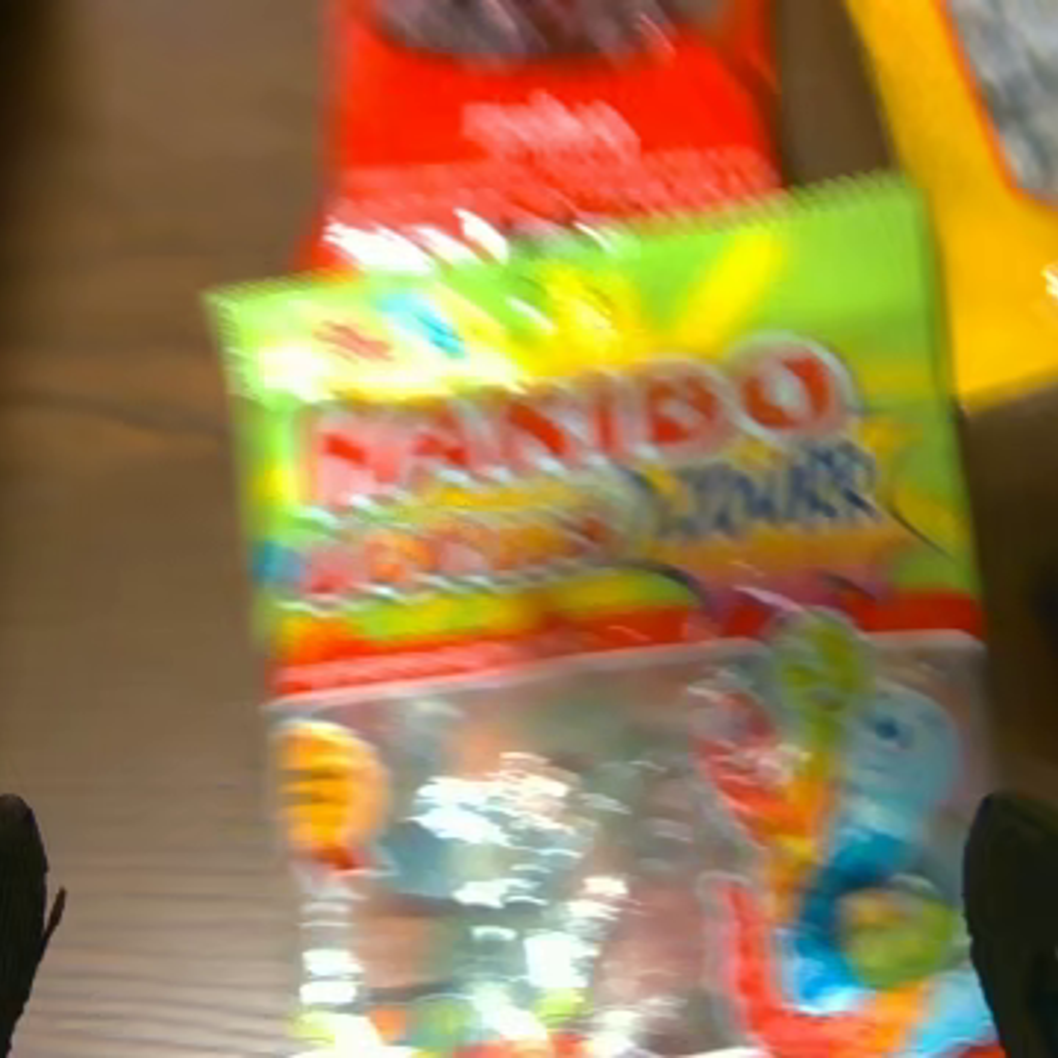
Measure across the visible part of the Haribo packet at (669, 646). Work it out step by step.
Physical span ≈ 12.6 cm
Endpoints: (274, 694), (981, 609)
Apparent span = √((981 − 274)² + (694 − 609)²) = 712 px
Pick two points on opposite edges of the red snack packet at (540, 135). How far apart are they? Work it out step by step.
Physical span ≈ 8.8 cm
Endpoints: (336, 135), (768, 135)
Apparent span = 768 − 336 = 432 px
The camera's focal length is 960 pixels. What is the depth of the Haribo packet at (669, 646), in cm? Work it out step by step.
Distance = focal length × physical span ÷ apparent span = 960 × 12.6 ÷ 712 = 17.0 cm
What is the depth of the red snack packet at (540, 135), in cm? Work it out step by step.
Distance = focal length × physical span ÷ apparent span = 960 × 8.8 ÷ 432 = 19.6 cm
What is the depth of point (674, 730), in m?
0.165
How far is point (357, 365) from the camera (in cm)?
19.0
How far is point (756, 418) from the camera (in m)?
0.172
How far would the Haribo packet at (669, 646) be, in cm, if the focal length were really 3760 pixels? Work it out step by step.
Distance = focal length × physical span ÷ apparent span = 3760 × 12.6 ÷ 712 = 66.5 cm
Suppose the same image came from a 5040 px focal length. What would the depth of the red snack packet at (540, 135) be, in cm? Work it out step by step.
Distance = focal length × physical span ÷ apparent span = 5040 × 8.8 ÷ 432 = 102.7 cm
